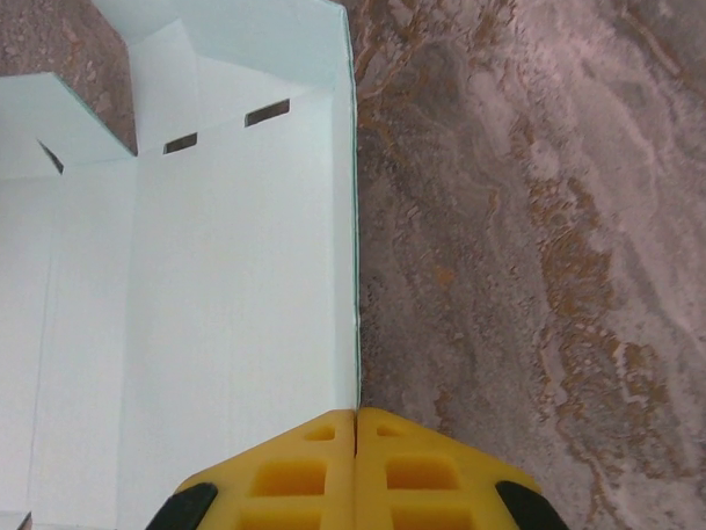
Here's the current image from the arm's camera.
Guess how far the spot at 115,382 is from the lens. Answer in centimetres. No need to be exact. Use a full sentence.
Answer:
The spot at 115,382 appears at a camera distance of 16 cm.
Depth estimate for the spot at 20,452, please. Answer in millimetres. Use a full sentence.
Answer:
Seen from the camera, the spot at 20,452 lies at a depth of 168 mm.
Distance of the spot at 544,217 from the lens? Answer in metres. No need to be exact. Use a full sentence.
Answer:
The camera is separated from the spot at 544,217 by 0.18 m.
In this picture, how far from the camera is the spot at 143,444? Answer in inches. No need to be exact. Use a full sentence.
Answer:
The camera is separated from the spot at 143,444 by 6 in.
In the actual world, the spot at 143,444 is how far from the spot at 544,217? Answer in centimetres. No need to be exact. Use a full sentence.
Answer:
The vector from the spot at 143,444 to the spot at 544,217 has a length of 17 cm.
